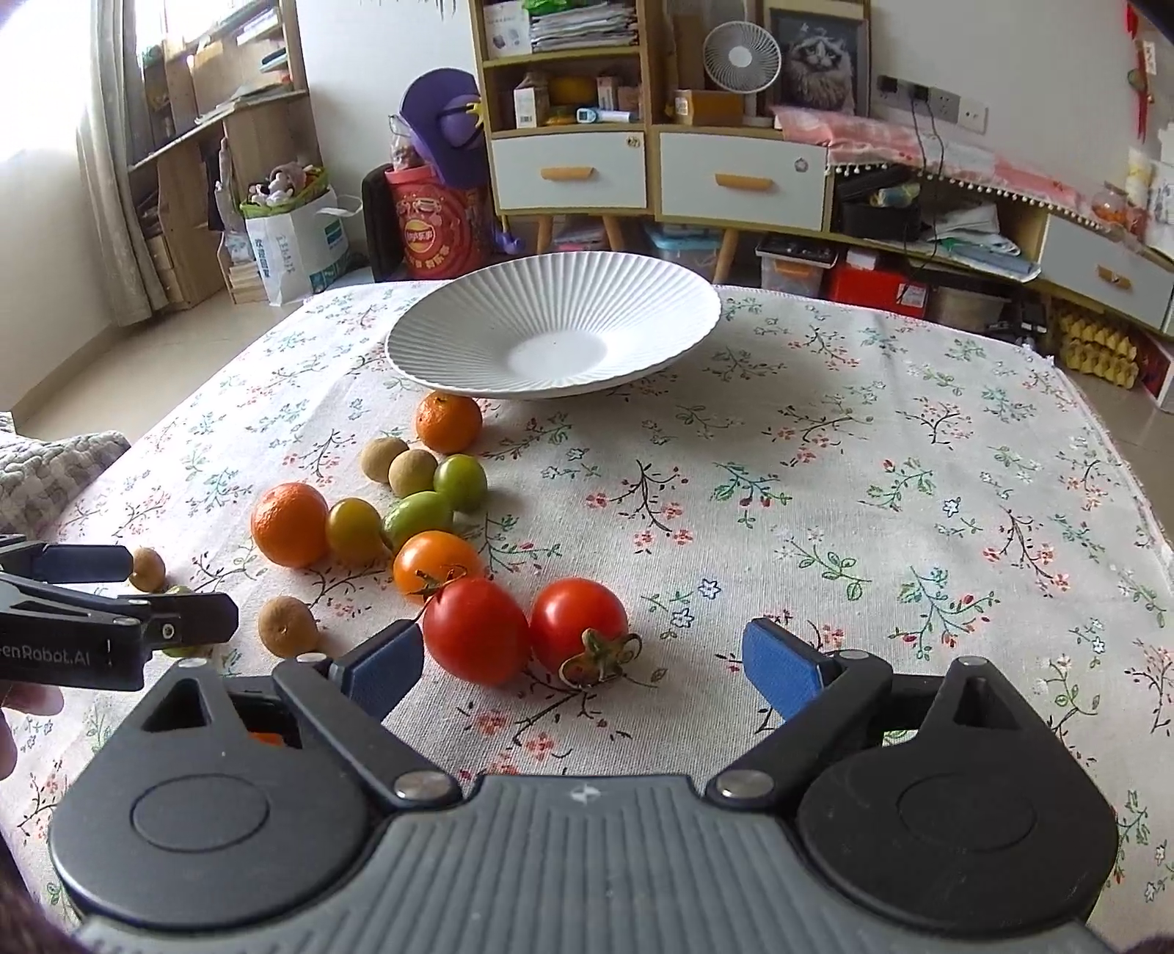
So how far is the floral cloth @ 910,492 from the red tomato @ 475,627? Answer in millimetres. A rough figure will do. Don't use digits. Two hundred twenty-three millimetres
I need the width of the red tomato @ 475,627. Answer in millimetres. A rough figure will do. Don't use digits. Thirty-nine millimetres
Could you work out the distance between the white ribbed plate @ 569,323 and the orange tomato @ 434,558? Answer in millimetres. A rough figure will do. Don't use digits. Two hundred thirty-three millimetres
Which of the red tomato @ 475,627 and the floral cloth @ 910,492 is at the front, depth-wise? The red tomato
